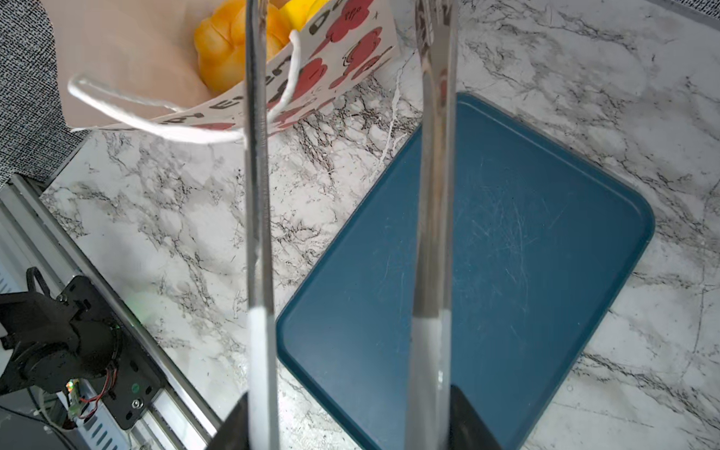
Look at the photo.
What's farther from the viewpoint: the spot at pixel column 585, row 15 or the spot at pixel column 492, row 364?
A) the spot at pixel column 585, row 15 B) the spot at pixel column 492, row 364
A

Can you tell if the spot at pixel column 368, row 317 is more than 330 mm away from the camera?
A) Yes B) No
A

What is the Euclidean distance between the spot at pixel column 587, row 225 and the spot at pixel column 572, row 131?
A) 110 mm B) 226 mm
A

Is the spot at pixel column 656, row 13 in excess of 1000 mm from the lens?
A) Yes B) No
B

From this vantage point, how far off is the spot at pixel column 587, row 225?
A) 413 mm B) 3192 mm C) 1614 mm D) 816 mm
A

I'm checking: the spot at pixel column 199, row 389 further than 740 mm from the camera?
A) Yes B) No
B

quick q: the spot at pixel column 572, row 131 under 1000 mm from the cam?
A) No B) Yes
B

